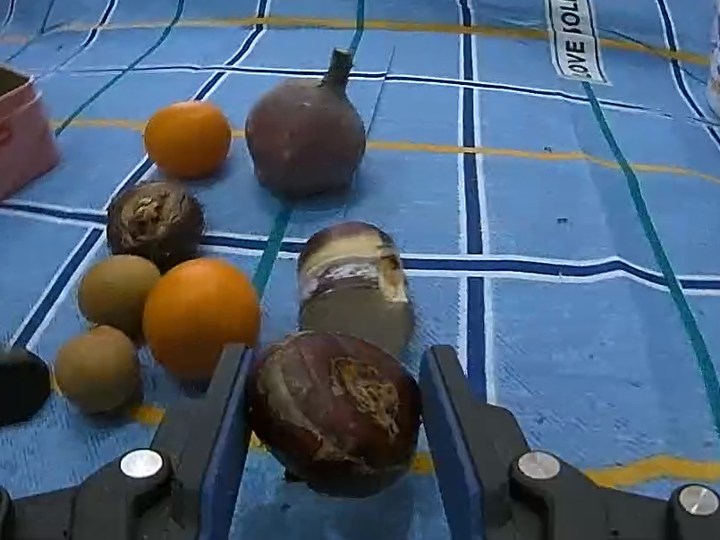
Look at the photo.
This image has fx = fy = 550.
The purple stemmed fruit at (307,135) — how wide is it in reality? about 4.7 cm
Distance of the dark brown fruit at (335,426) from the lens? about 9.7 cm
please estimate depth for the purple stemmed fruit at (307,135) about 20.8 cm
